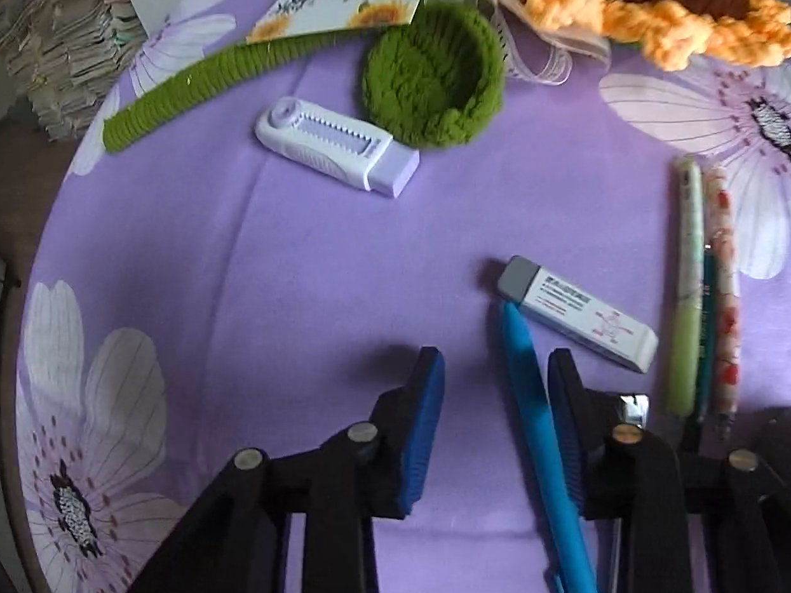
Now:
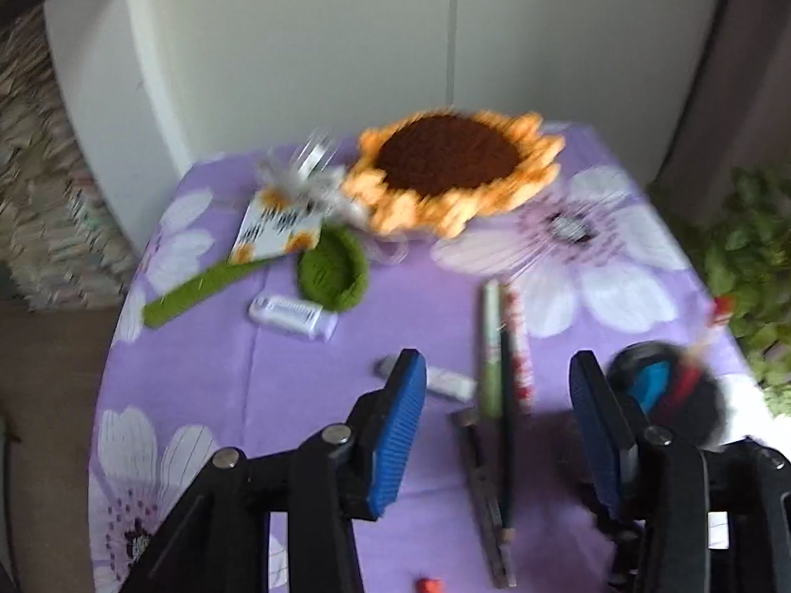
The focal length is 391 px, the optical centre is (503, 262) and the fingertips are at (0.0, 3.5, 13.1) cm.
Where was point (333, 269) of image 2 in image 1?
[430, 74]
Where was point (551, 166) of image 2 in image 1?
out of view
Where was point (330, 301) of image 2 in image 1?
[417, 125]
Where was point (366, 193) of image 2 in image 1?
out of view
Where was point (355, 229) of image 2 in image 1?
[493, 9]
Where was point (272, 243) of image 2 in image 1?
[326, 14]
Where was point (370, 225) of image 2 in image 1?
[525, 8]
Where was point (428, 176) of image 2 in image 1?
out of view
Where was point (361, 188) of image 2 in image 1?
out of view
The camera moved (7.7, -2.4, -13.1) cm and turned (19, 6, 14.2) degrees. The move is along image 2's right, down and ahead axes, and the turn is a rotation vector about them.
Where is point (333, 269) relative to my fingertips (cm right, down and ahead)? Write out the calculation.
In image 1: (430, 74)
Lens distortion: too large to triangulate
Depth by eye ≈ 29.9 cm
Right of the camera ≈ -13.9 cm
Down from the camera ≈ 0.6 cm
Offset = (right, down, depth) − fingertips = (-13.9, 0.6, 29.9) − (0.0, 3.5, 13.1) = (-13.9, -2.9, 16.8) cm
Between the fingers? no
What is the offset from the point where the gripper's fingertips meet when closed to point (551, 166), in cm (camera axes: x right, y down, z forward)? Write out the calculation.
In image 1: out of view, so can't triangulate
Depth by eye ≈ 33.1 cm
Right of the camera ≈ 4.2 cm
Down from the camera ≈ -8.3 cm
Offset = (right, down, depth) − fingertips = (4.2, -8.3, 33.1) − (0.0, 3.5, 13.1) = (4.2, -11.8, 20.0) cm
Between the fingers? no
